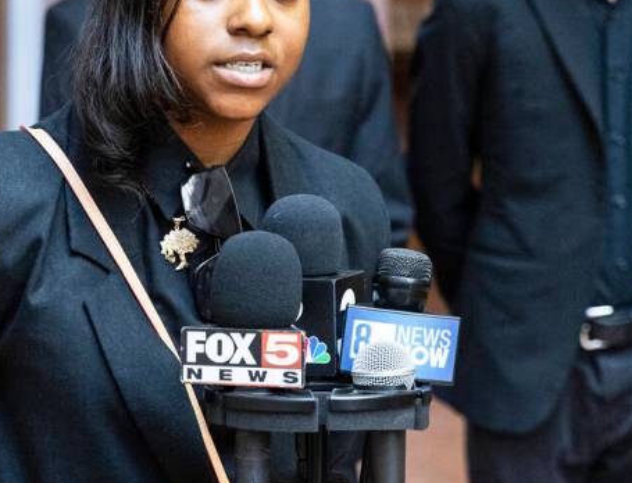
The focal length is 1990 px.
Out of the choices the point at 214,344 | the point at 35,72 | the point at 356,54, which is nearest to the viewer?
the point at 214,344

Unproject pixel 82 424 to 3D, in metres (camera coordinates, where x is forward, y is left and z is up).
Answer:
(2.45, 0.29, -0.23)

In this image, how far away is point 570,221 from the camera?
441 centimetres

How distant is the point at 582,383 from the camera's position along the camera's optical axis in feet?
14.6

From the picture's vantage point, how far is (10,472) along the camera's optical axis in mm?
2520

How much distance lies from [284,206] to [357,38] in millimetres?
2209

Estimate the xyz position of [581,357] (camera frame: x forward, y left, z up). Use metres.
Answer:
(4.44, -0.58, -0.26)

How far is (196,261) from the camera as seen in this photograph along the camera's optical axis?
2508mm

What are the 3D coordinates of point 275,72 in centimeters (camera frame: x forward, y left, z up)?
(242, 5, 21)

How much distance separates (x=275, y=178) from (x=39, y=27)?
4.24 m

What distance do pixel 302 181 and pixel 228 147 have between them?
0.47 feet

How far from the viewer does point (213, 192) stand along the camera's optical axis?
248 centimetres

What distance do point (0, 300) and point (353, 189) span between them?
57 centimetres

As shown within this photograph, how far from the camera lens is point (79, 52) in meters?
2.55

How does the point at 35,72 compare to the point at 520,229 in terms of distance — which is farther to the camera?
the point at 35,72

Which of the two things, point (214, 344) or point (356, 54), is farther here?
point (356, 54)

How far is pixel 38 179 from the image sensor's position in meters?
2.48

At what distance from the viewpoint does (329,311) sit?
219 cm

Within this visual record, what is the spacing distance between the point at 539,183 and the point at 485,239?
0.66 ft

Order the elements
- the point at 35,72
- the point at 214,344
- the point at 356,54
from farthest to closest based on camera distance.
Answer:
the point at 35,72 > the point at 356,54 > the point at 214,344

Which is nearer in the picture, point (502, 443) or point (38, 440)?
point (38, 440)

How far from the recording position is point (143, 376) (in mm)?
2433

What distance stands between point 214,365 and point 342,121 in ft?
7.72
